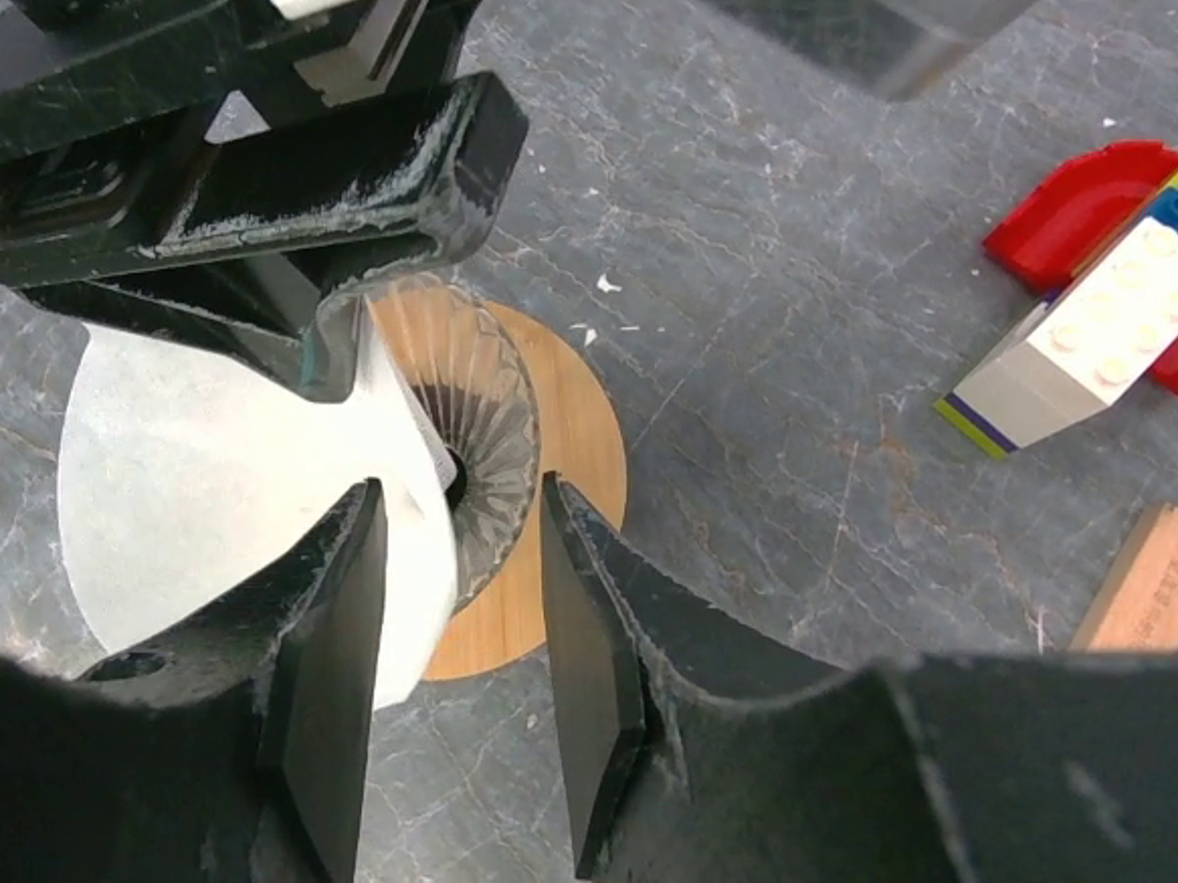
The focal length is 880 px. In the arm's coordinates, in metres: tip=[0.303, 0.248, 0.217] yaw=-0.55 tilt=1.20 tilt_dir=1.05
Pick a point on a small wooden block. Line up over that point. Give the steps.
Small wooden block: pixel (1172, 550)
Where the gripper would land: (496, 576)
Error right in the picture ≈ 0.243 m
Error up in the picture ≈ 0.015 m
Picture right, in the arm's axes = (cos(yaw), sin(yaw)) = (cos(-0.55), sin(-0.55)) = (0.853, -0.523)
Picture up, in the arm's axes = (-sin(yaw), cos(yaw)) = (0.523, 0.853)
Move = error right × picture right + error up × picture up = 0.243 × (0.853, -0.523) + 0.015 × (0.523, 0.853) = (0.215, -0.114) m
Target = tip + move = (0.303, 0.248) + (0.215, -0.114) = (0.518, 0.134) m
Length of the move = √(0.215² + (-0.114)²) = 0.243 m
Already lined up (within 0.02 m)? 0.243 ≥ 0.02, so no
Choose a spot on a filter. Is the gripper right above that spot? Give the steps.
Filter: pixel (453, 348)
Where the gripper would land: (496, 576)
Error right in the picture ≈ -0.013 m
Error up in the picture ≈ 0.071 m
Picture right, in the arm's axes = (cos(yaw), sin(yaw)) = (cos(-0.55), sin(-0.55)) = (0.853, -0.523)
Picture up, in the arm's axes = (-sin(yaw), cos(yaw)) = (0.523, 0.853)
Move = error right × picture right + error up × picture up = -0.013 × (0.853, -0.523) + 0.071 × (0.523, 0.853) = (0.026, 0.067) m
Target = tip + move = (0.303, 0.248) + (0.026, 0.067) = (0.329, 0.315) m
Length of the move = √(0.026² + 0.067²) = 0.072 m
Lined up (within 0.02 m)? 0.072 ≥ 0.02, so no
